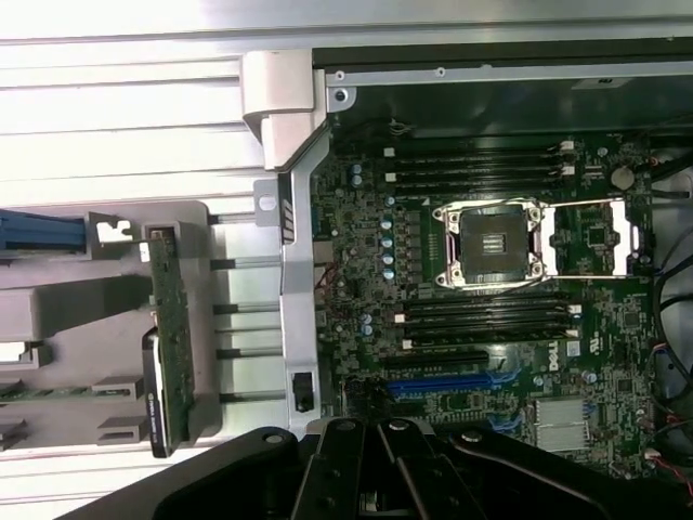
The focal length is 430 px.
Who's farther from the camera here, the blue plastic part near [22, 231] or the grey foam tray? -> the grey foam tray
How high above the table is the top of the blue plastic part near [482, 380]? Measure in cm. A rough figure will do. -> It reaches 3 centimetres.
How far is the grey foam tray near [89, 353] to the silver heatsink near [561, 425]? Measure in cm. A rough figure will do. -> Roughly 41 centimetres.
